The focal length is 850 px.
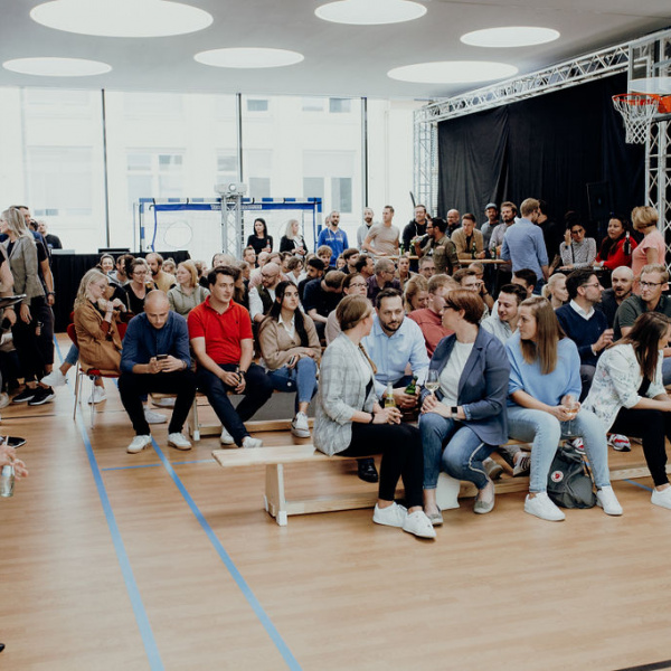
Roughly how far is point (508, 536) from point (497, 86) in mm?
10338

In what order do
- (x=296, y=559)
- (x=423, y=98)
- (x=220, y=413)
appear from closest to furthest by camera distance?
1. (x=296, y=559)
2. (x=220, y=413)
3. (x=423, y=98)

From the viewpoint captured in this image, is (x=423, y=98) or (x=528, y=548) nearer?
(x=528, y=548)

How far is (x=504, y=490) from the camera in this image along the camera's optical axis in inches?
192

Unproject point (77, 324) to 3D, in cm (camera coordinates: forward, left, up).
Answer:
(649, 197, 8)

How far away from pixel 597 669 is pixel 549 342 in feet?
6.80

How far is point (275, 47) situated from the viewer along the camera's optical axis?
10812 mm

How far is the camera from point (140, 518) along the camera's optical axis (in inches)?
177

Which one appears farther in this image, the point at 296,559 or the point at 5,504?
the point at 5,504

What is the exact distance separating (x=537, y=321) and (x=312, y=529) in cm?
163

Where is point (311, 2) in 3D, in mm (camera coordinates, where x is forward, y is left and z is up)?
(8695, 246, 3400)

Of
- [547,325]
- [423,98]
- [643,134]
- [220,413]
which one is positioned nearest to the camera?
[547,325]

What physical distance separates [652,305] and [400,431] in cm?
252

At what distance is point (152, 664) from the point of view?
293 cm

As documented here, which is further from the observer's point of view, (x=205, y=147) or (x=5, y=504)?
(x=205, y=147)

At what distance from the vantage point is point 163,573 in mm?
3744

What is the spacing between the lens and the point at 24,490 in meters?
5.01

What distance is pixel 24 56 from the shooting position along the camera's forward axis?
11406 mm

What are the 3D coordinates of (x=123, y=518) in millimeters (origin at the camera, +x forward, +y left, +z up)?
(4500, 1121, -967)

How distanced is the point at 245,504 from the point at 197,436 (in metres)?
1.57

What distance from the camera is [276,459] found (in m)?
4.32

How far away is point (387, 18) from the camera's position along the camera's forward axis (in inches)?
374

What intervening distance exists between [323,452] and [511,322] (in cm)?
185
